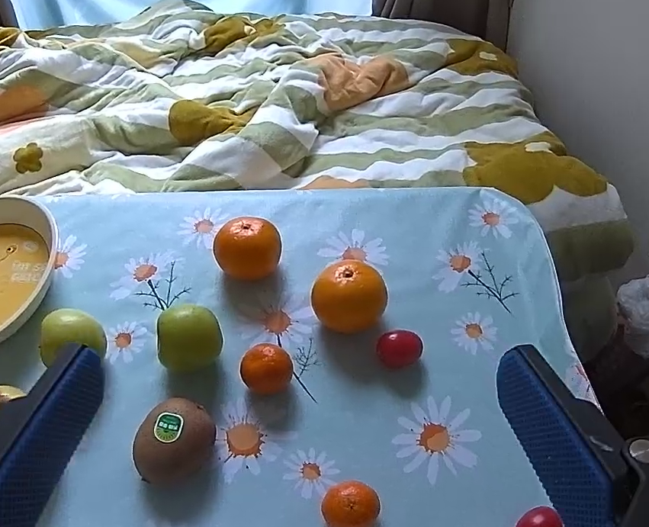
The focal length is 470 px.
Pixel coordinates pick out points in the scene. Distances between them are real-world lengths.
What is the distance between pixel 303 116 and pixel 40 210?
55.8cm

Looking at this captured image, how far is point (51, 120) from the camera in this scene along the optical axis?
800mm

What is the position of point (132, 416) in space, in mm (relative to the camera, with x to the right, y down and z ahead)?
(-141, 117, 317)

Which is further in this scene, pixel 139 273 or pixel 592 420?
pixel 139 273

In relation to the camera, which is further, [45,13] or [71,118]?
[45,13]

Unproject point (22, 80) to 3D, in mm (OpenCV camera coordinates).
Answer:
(-660, -388, 812)

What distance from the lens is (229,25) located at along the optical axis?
113.9cm

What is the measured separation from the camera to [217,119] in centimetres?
81.7

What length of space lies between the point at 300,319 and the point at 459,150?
1.617ft

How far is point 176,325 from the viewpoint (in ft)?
1.034

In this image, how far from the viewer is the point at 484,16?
1.324 m

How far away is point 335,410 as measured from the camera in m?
0.330

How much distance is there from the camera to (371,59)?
1.001 meters

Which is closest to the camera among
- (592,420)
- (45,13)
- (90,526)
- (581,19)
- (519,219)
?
(592,420)

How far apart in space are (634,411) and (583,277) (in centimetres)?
36.9

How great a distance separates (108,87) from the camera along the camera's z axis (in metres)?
0.920

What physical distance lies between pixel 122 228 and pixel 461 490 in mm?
386

